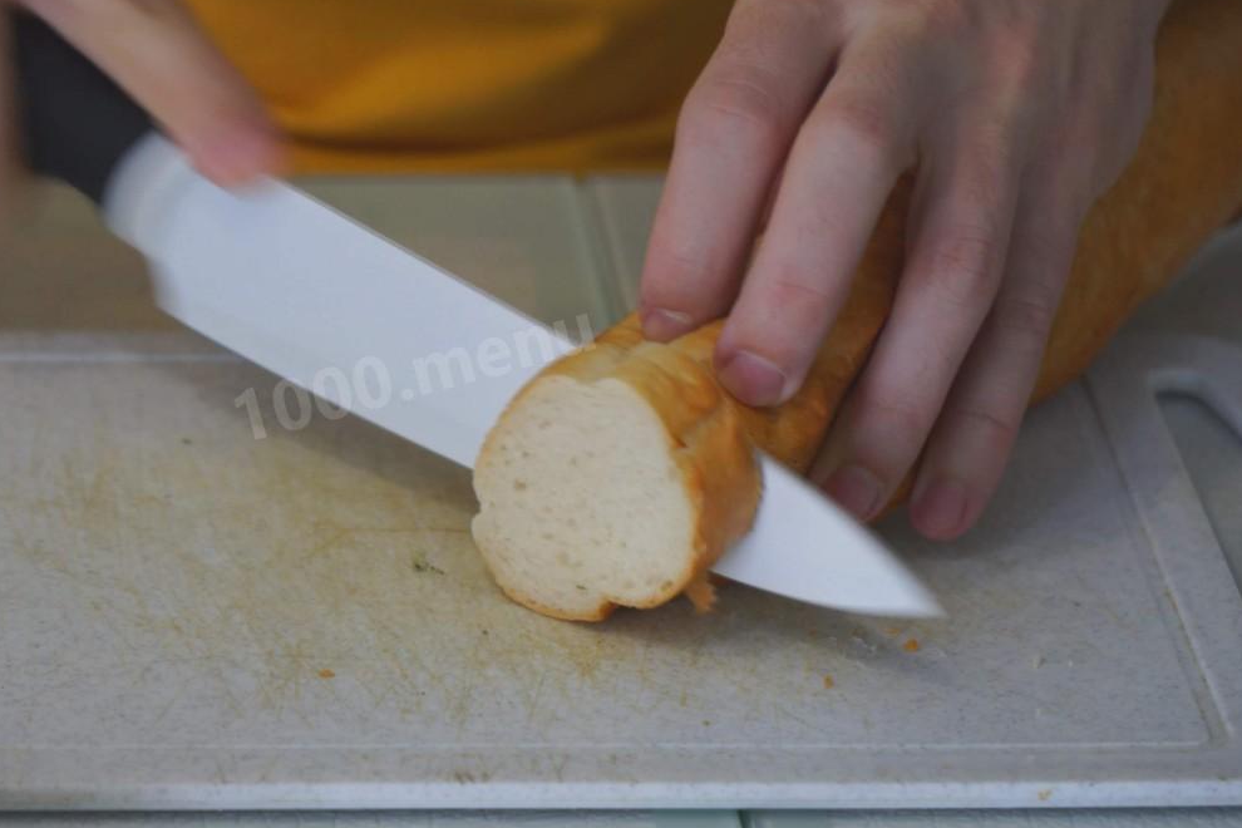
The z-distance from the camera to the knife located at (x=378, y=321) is 22.6 inches.
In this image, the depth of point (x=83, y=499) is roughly 23.7 inches.
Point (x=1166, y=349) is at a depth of 26.4 inches.
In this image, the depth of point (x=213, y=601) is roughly 22.6 inches.
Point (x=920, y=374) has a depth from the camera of 22.6 inches.
